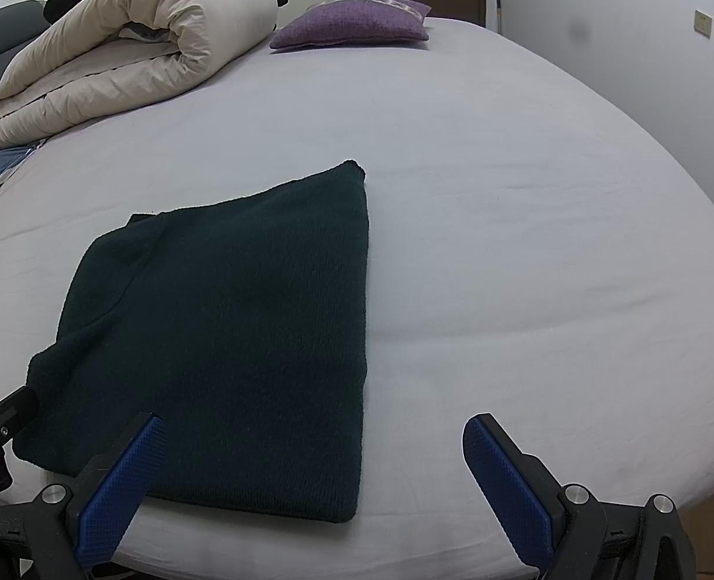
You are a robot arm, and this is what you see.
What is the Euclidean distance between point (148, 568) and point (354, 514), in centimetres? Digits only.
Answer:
14.2
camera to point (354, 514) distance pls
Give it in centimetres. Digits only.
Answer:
17.0
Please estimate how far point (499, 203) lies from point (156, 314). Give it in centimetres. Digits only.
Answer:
33.9
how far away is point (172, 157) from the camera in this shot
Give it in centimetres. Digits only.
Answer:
45.4
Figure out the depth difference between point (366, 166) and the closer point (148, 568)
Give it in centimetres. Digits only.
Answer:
24.4
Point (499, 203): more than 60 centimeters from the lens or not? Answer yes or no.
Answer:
no
